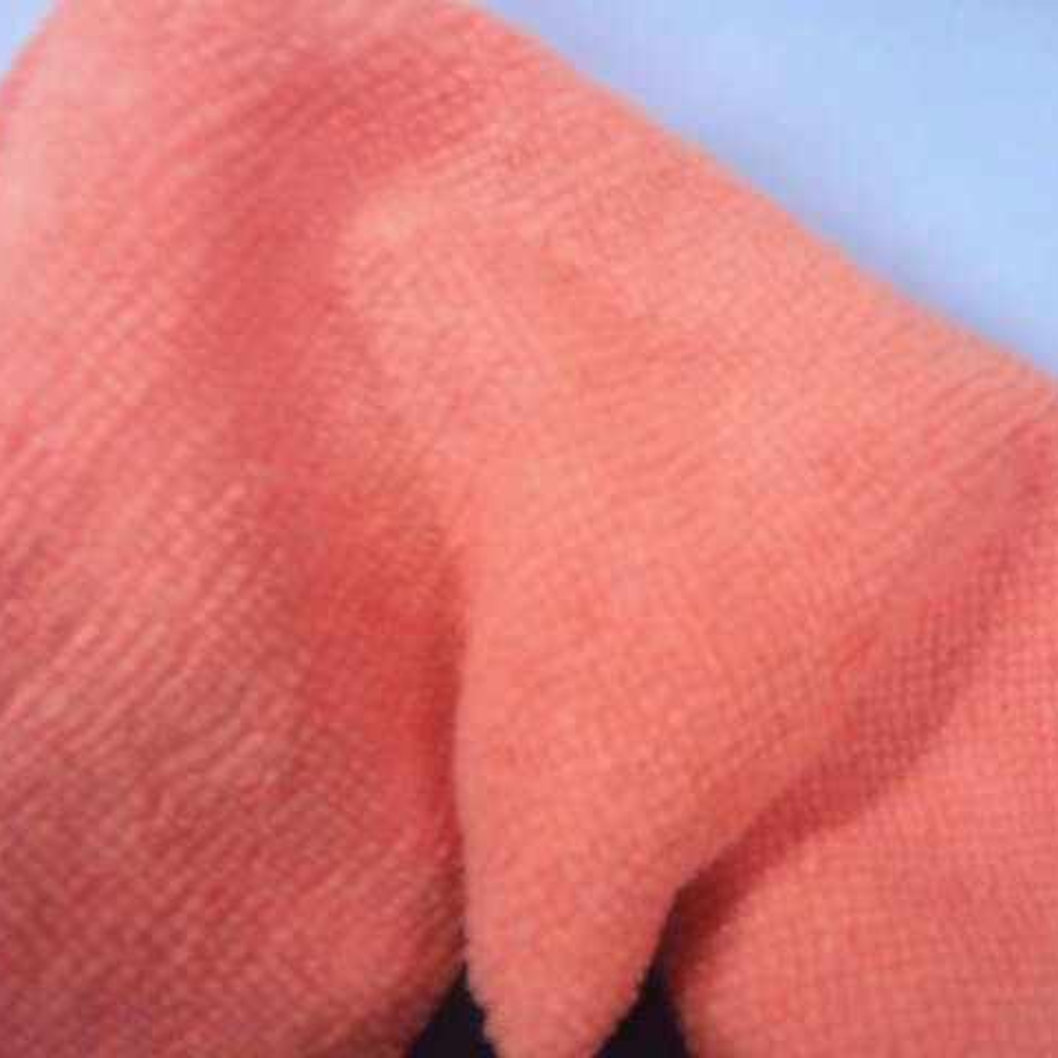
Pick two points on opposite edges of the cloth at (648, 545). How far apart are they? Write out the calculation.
Physical size ≈ 8.3 cm
Edges: (648, 122), (648, 968)
Size in pixels = 968 − 122 = 846 px
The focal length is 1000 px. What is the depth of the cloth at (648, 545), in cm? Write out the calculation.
Distance = focal length × physical size / size in pixels = 1000 × 8.3 / 846 = 9.8 cm
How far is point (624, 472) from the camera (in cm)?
9.6
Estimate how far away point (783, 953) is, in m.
0.10
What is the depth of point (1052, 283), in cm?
11.9
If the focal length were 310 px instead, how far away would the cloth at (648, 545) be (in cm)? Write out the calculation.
Distance = focal length × physical size / size in pixels = 310 × 8.3 / 846 = 3.0 cm
